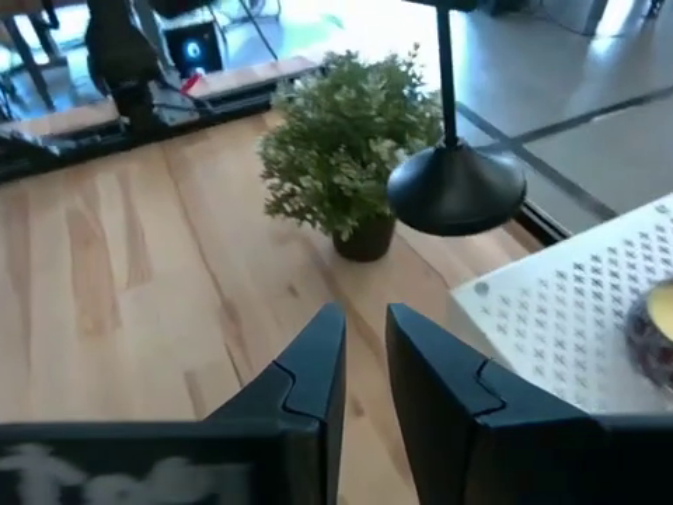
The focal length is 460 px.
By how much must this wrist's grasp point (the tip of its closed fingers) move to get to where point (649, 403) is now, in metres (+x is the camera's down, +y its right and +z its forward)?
(0.063, 0.159, 0.136)

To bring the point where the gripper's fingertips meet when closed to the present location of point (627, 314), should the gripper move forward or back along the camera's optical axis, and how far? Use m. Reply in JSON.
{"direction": "forward", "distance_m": 0.155}

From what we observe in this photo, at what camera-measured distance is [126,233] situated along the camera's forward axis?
0.555m

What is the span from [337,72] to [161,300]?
0.293 m

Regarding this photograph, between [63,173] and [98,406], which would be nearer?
[98,406]

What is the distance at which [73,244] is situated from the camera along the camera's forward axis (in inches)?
21.41

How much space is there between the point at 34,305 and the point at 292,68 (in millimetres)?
577

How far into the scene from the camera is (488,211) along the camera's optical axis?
190 mm

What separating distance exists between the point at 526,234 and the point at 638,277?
232 millimetres

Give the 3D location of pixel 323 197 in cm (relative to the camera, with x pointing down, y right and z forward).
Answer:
(-4.7, -1.2, 39.0)

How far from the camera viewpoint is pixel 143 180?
631 mm

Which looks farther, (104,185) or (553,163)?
(553,163)

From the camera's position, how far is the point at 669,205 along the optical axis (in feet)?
1.156

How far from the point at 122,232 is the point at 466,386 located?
567mm

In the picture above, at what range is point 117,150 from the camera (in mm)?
679

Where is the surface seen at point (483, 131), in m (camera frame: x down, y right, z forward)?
(-0.619, 0.746, 2.331)

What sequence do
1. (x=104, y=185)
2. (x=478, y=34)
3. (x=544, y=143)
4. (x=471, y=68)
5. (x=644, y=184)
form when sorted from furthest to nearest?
(x=478, y=34) > (x=471, y=68) > (x=544, y=143) > (x=644, y=184) > (x=104, y=185)

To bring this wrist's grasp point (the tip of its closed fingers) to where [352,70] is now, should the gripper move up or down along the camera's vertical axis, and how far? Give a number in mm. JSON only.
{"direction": "up", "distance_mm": 167}

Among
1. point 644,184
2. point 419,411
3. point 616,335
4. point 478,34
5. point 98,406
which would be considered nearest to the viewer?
point 419,411

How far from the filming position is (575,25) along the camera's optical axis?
3.152 meters

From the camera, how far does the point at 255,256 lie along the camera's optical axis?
1.719 ft

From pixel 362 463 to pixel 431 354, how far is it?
1.032 ft

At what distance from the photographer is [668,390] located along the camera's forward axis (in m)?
0.247

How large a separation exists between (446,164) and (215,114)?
1.969 feet

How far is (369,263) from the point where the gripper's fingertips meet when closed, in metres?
0.401

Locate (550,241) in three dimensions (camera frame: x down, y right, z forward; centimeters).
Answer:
(-1.2, 23.8, 51.1)

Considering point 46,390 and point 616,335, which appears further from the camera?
point 46,390
